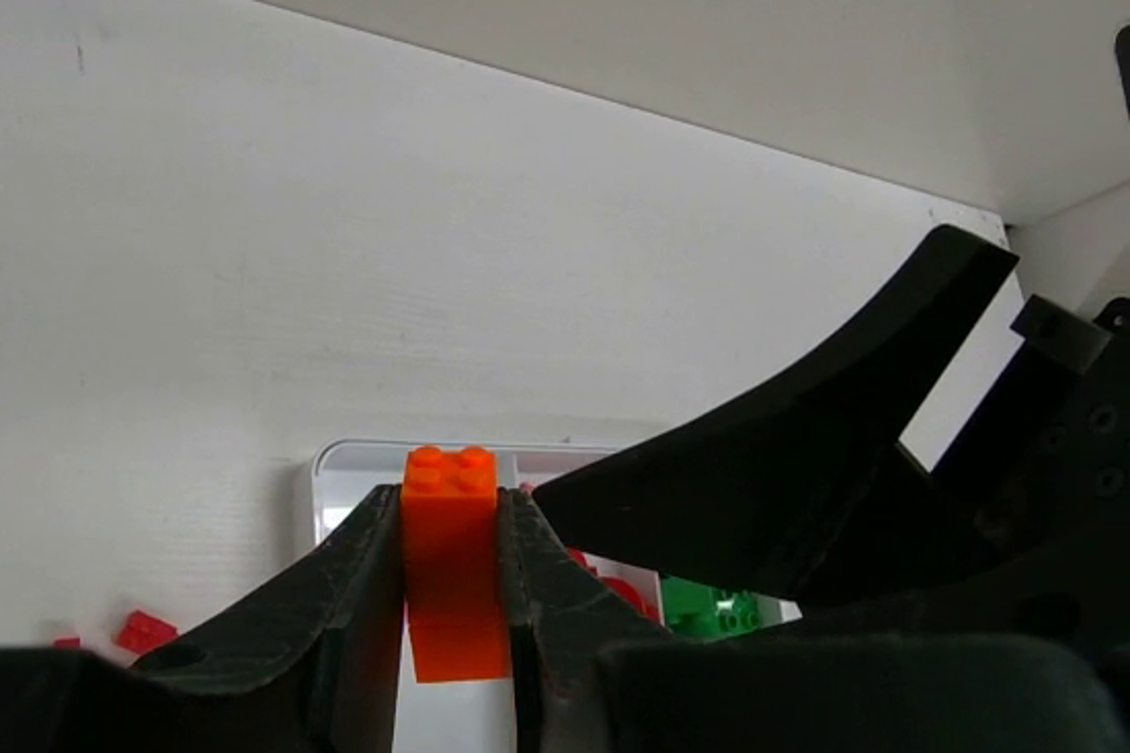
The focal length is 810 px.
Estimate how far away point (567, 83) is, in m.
0.549
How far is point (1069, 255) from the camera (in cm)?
77.7
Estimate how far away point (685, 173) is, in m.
0.585
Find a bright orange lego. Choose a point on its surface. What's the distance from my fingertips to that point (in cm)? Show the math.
Where the fingertips would meet: pixel (448, 503), depth ≈ 14.9 cm
Bright orange lego: pixel (448, 491), depth ≈ 13.2 cm
Ahead = object depth − fingertip depth = 13.2 − 14.9 = -1.7 cm
Right of the fingertips ≈ 0.1 cm
Down from the fingertips ≈ -0.4 cm
Straight-line distance = √(ahead² + right² + down²) = √((-1.7)² + 0.1² + (-0.4)²) = 1.7 cm
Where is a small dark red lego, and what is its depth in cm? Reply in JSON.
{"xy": [142, 630], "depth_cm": 33.4}
